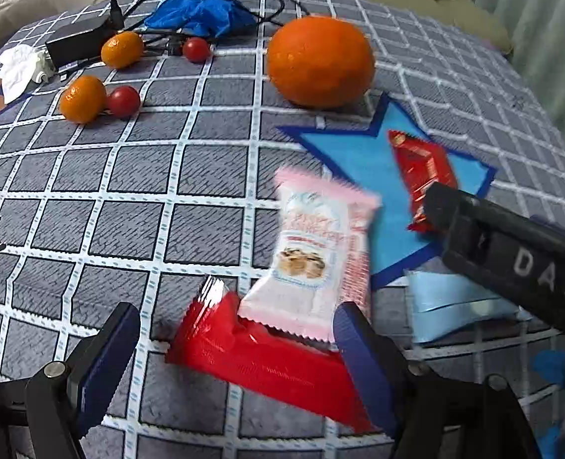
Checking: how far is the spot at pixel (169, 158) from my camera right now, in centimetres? 16.3 cm, roughly.
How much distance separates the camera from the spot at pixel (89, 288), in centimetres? Around 12.2 cm.
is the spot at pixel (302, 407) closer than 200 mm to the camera yes
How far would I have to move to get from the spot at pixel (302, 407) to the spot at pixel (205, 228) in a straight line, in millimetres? I'd say 93 mm.
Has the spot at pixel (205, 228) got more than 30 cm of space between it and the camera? no
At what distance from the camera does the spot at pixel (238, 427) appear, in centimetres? I'd say 10.4 cm.
